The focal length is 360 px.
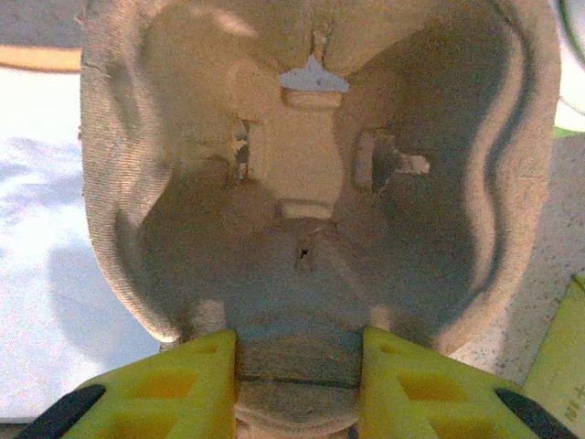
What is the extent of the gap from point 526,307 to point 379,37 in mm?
231

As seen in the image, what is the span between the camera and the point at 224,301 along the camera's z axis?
0.095m

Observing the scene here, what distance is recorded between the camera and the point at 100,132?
77 millimetres

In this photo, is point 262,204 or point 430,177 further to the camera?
point 262,204

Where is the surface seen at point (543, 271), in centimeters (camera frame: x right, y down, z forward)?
(17.3, 3.6, 24.3)

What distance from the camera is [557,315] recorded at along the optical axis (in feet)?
0.796

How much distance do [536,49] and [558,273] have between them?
227 millimetres

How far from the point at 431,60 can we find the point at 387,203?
4.2 cm

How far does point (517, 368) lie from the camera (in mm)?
244

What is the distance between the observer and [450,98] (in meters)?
0.091

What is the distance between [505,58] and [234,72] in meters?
0.072

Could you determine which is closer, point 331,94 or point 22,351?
point 331,94

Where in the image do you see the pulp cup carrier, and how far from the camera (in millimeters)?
(311, 230), 118 millimeters

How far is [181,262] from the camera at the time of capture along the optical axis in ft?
0.315

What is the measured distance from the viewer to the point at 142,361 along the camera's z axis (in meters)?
0.072

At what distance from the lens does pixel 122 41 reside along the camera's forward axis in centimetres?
7.5

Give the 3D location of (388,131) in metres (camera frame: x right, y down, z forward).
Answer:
(0.031, -0.028, 0.114)

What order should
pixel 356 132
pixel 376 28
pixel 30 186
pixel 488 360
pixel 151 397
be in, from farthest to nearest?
pixel 488 360
pixel 30 186
pixel 356 132
pixel 376 28
pixel 151 397
